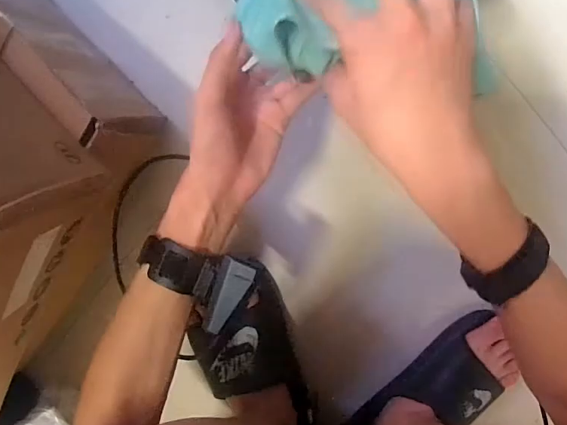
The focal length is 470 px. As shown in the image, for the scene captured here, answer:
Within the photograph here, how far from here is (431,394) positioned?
52.0cm

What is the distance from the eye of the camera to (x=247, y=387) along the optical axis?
0.48 m

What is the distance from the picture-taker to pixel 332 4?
26.1 cm

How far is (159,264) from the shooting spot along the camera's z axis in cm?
35.8

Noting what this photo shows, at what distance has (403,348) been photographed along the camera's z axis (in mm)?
541

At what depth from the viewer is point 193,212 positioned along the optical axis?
1.189ft

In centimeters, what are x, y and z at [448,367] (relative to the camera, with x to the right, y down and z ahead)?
(19.4, 19.3, 52.0)

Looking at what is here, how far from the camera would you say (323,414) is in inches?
21.86

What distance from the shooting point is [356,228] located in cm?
53.0

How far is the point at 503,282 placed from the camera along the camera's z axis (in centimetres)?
28.3

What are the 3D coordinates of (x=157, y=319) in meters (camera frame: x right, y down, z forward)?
(-0.103, 0.085, 0.355)
